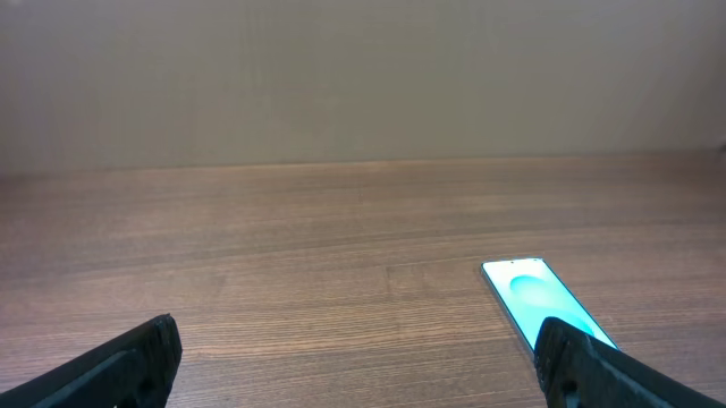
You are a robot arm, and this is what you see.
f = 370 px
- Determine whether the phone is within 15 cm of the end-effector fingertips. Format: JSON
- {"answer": false}
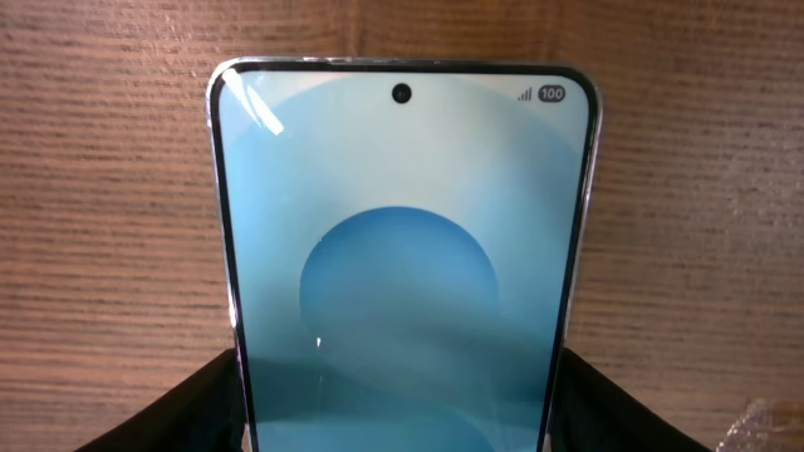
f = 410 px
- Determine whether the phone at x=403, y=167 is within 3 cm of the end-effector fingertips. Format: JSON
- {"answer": false}
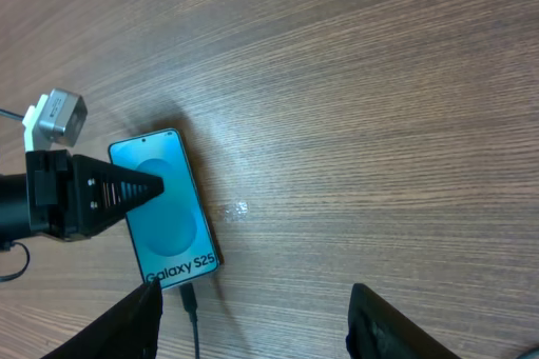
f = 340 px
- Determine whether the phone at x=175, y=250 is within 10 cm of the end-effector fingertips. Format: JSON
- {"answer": false}
